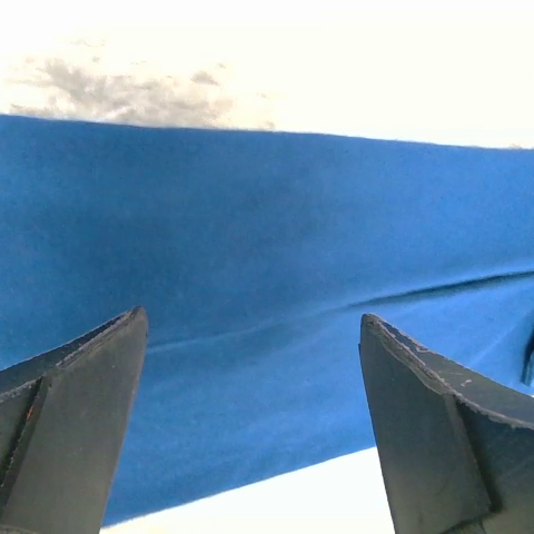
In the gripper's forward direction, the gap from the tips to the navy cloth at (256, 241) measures 5.8 cm.
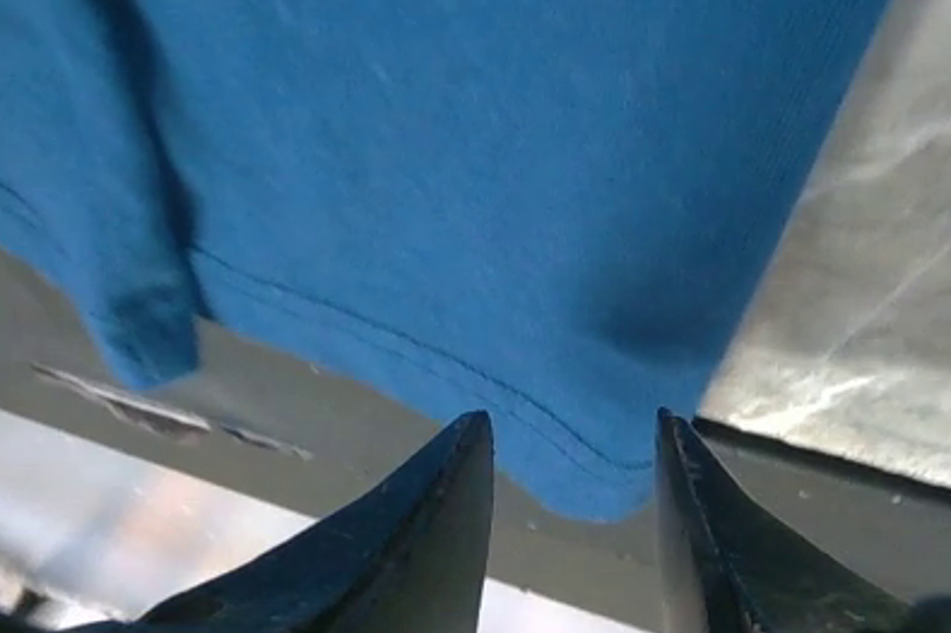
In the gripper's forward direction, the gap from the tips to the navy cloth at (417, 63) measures 2.9 cm.
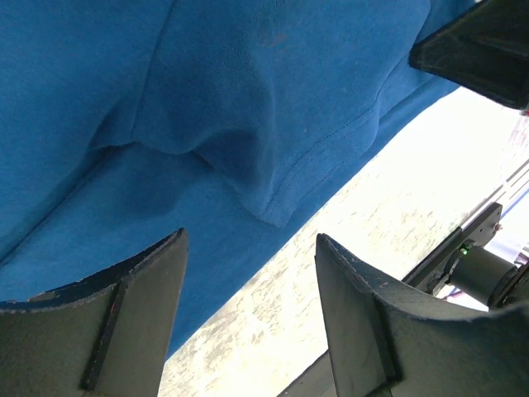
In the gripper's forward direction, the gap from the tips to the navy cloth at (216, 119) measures 3.5 cm.
